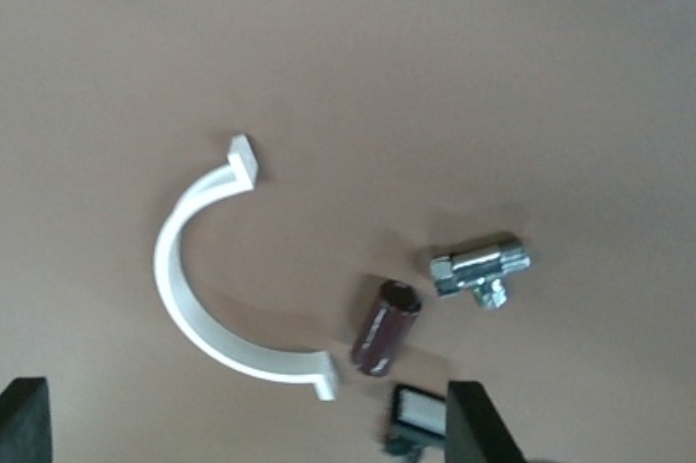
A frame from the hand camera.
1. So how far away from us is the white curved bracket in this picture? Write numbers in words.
forty-eight centimetres
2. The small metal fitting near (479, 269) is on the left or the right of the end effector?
right
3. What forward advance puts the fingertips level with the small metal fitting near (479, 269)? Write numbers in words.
twenty-five centimetres
